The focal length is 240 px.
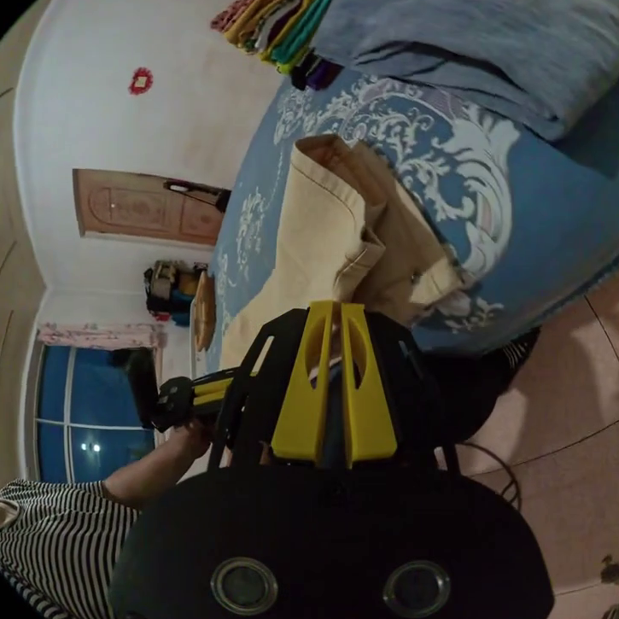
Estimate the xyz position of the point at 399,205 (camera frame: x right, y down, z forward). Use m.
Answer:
(0.092, -0.110, 0.227)

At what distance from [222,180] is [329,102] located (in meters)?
2.73

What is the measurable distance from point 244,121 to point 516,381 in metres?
3.03

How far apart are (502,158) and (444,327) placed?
16.9cm

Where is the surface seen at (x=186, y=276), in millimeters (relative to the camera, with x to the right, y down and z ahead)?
(-1903, -510, 3454)

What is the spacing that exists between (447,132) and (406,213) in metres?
0.10

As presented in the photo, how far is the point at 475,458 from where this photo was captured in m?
0.60

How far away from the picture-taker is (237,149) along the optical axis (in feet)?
7.68

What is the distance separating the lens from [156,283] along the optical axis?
10.183 ft

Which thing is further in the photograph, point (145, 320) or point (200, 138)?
point (145, 320)

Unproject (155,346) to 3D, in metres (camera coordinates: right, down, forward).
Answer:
(-2.466, 0.569, 3.412)

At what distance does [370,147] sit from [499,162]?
187 millimetres

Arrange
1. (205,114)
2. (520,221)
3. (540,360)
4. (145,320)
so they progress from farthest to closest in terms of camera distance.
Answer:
(145,320) > (205,114) > (540,360) > (520,221)

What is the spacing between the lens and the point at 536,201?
0.380 ft

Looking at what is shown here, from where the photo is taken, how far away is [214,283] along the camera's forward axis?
1.34 meters

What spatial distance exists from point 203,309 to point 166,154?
2251mm

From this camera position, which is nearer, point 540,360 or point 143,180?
point 540,360

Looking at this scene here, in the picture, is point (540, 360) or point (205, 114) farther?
point (205, 114)

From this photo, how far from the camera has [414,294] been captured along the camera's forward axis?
0.21 m

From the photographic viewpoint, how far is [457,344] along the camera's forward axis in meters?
0.25

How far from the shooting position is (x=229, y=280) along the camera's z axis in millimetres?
982

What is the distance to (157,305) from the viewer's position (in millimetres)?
3259

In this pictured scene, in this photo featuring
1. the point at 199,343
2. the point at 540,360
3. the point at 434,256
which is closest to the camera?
the point at 434,256
